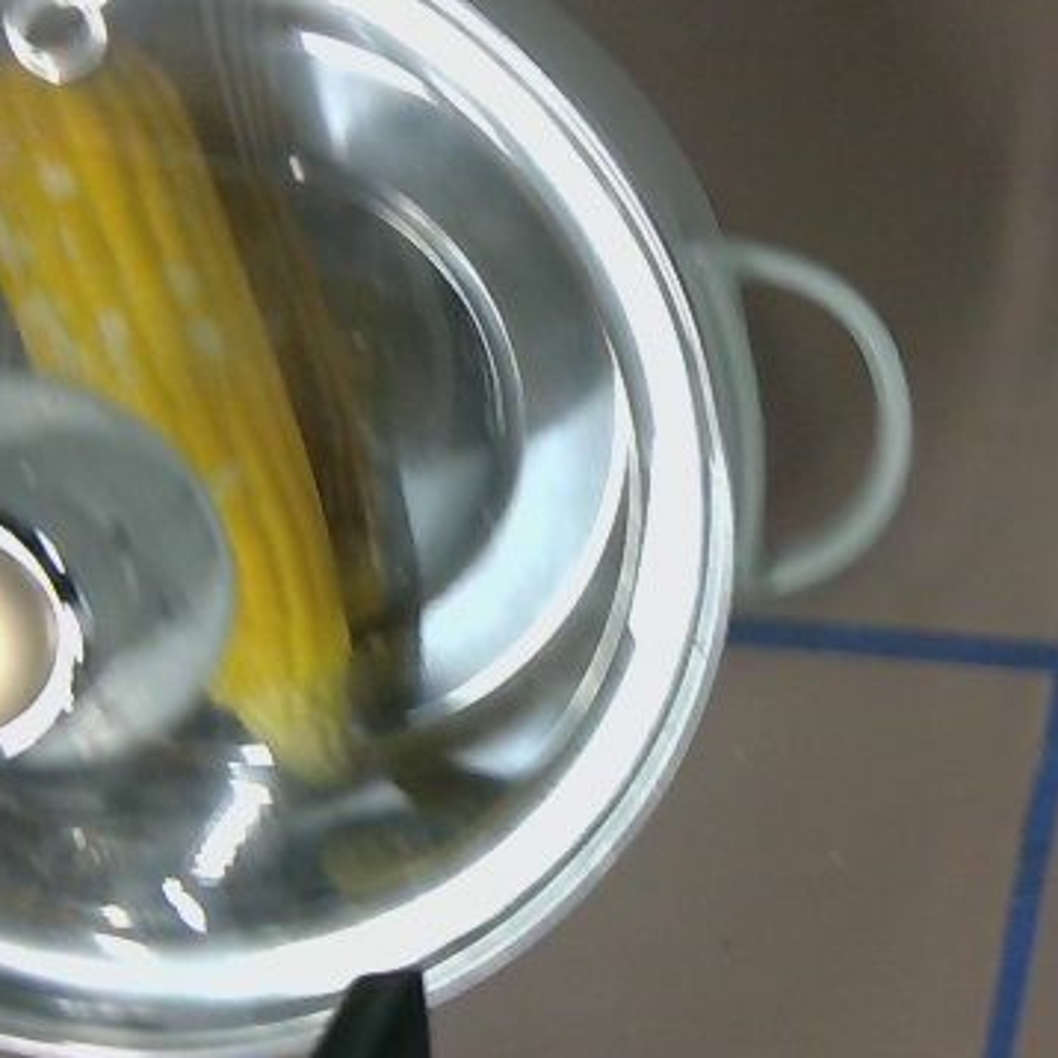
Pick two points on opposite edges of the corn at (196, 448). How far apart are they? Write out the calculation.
True size ≈ 16.6 cm
Endpoints: (43, 84), (336, 779)
Size in the image = √((336 - 43)² + (779 - 84)²) = 754 px
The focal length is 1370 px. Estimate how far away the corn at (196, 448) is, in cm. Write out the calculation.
Depth = focal length · true size / size in the image = 1370 · 16.6 / 754 = 30.2 cm
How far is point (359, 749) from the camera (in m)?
0.332
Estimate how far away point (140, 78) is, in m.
0.292
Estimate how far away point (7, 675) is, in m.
0.210
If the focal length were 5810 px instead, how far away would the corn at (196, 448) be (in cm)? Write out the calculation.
Depth = focal length · true size / size in the image = 5810 · 16.6 / 754 = 127.9 cm
